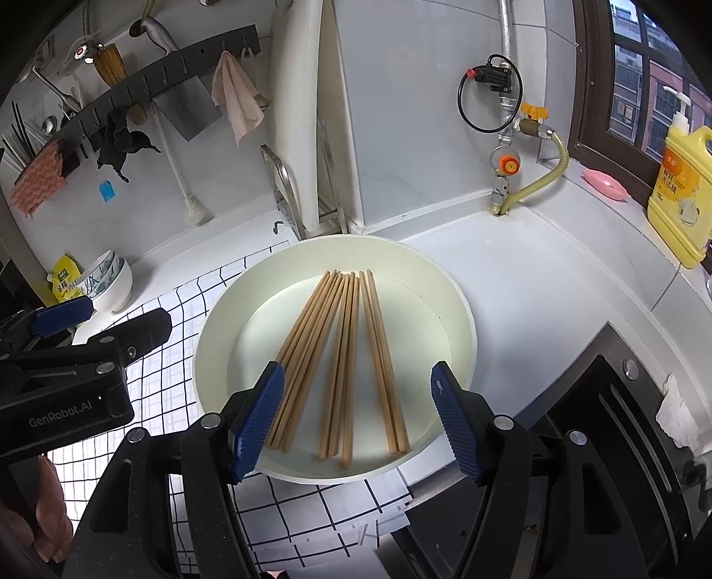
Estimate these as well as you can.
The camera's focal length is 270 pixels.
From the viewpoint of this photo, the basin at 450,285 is 281 millimetres away.
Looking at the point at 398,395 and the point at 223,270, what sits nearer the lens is the point at 398,395.
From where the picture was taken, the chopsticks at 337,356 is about 299 millimetres away.
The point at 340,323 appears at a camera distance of 328 millimetres.
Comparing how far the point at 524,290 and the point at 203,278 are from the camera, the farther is the point at 203,278.
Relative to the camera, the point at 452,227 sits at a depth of 471 millimetres.
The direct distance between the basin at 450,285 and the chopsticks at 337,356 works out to 145 millimetres.
